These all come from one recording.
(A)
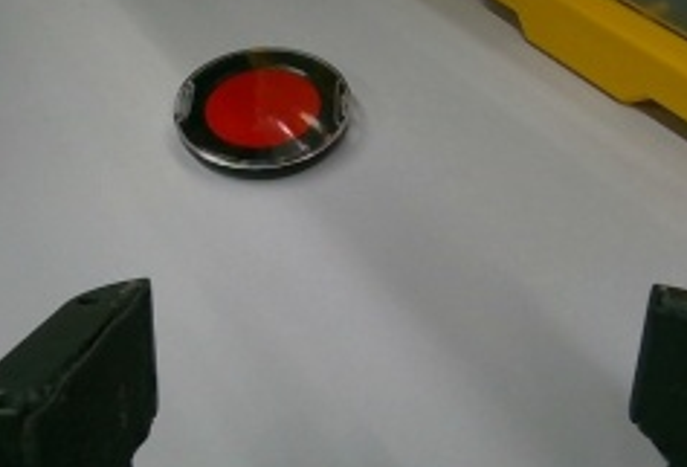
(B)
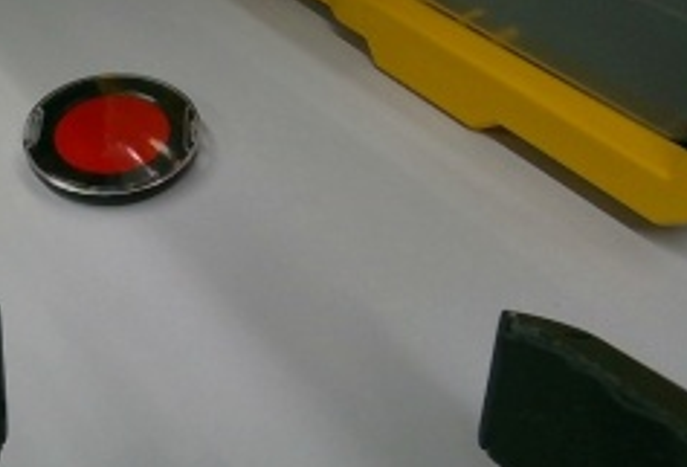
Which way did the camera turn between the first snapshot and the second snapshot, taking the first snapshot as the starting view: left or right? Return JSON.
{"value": "right"}
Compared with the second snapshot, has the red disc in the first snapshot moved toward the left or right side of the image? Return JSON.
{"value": "right"}
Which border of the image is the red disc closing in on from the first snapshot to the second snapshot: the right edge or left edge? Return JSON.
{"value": "left edge"}
